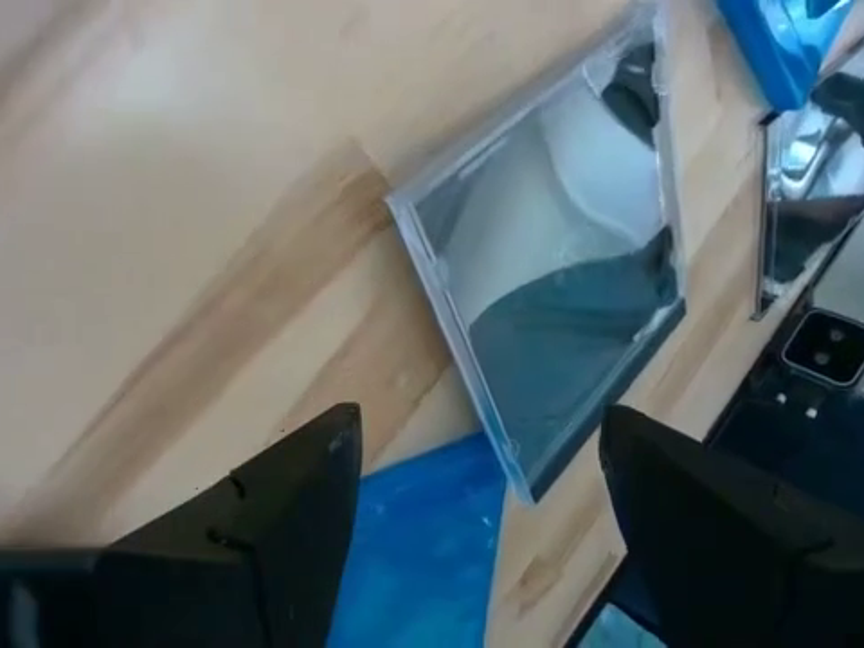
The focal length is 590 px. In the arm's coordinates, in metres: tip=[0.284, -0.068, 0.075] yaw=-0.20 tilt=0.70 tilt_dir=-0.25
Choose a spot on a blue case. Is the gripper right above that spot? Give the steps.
Blue case: at (422, 521)
Where the gripper would land: (283, 312)
Offset right in the image ≈ 0.050 m
Offset up in the image ≈ -0.103 m
Image right, in the arm's axes = (cos(yaw), sin(yaw)) = (cos(-0.20), sin(-0.20)) = (0.980, -0.199)
Image up, in the arm's axes = (-sin(yaw), cos(yaw)) = (0.199, 0.980)
Move = offset right · image right + offset up · image up = 0.050 · (0.980, -0.199) + (-0.103) · (0.199, 0.980) = (0.029, -0.111) m
Goal = tip + move = (0.284, -0.068) + (0.029, -0.111) = (0.313, -0.179) m
Length of the move = √(0.029² + (-0.111)²) = 0.115 m
Lined up (within 0.02 m)? 0.115 ≥ 0.02, so no
